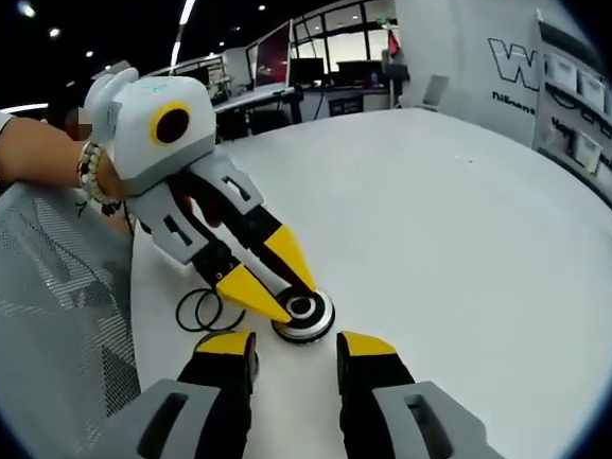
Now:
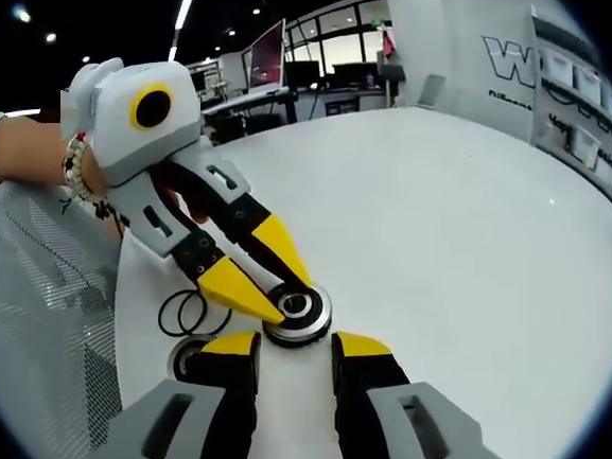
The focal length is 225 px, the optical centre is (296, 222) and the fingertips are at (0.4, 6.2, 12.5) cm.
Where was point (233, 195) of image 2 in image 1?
[247, 207]
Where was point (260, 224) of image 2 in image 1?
[272, 234]
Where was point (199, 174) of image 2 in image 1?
[215, 184]
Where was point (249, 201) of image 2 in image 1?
[262, 213]
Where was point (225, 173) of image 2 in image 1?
[238, 183]
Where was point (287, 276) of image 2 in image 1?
[295, 281]
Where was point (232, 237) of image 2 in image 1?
[245, 244]
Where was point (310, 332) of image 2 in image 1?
[313, 331]
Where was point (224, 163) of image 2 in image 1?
[238, 174]
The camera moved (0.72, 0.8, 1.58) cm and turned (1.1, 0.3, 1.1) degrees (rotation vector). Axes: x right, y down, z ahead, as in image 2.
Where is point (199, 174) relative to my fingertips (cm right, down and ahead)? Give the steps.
Same point in image 1: (215, 184)
Lens distortion: too large to triangulate
Depth by eye: about 13.3 cm
Right of the camera: about -6.2 cm
Down from the camera: about -3.1 cm
From the fingertips = (right, down, depth) - fingertips = (-6.2, -3.1, 13.3) - (0.4, 6.2, 12.5) = (-6.6, -9.3, 0.8) cm
Between the fingers? no
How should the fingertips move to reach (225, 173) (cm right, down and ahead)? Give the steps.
Same point in image 1: (238, 183)
Lens distortion: too large to triangulate
Depth by eye: about 14.0 cm
Right of the camera: about -4.7 cm
Down from the camera: about -3.3 cm
From the fingertips = (right, down, depth) - fingertips = (-4.7, -3.3, 14.0) - (0.4, 6.2, 12.5) = (-5.1, -9.5, 1.5) cm
Between the fingers? no
